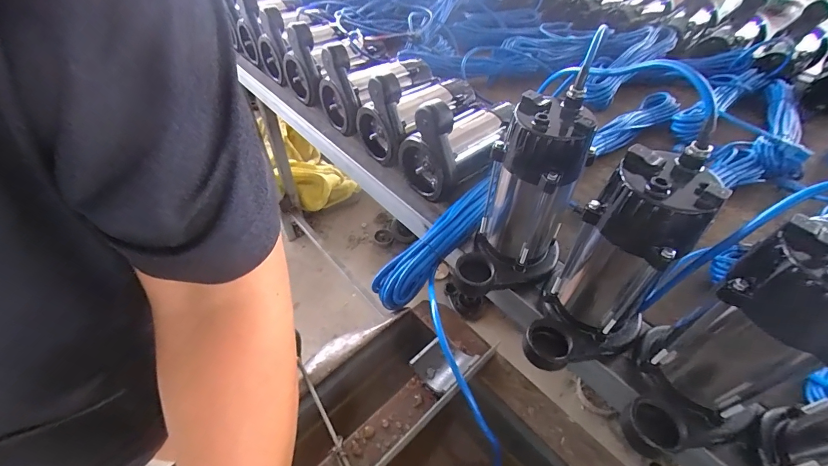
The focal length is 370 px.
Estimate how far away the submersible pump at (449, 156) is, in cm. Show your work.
Edges: (408, 184), (513, 106)
Physical size ~ 22.9 cm
Size in the image = sqrt((513 - 408)**2 + (184 - 106)**2) = 131 px
Distance from the camera = focal length * physical size / size in the image = 370 * 22.9 / 131 = 64.7 cm
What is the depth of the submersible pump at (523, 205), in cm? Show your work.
Edges: (571, 87), (503, 288)
Physical size ~ 26.6 cm
Size in the image = sqrt((571 - 503)**2 + (288 - 87)**2) = 212 px
Distance from the camera = focal length * physical size / size in the image = 370 * 26.6 / 212 = 46.4 cm
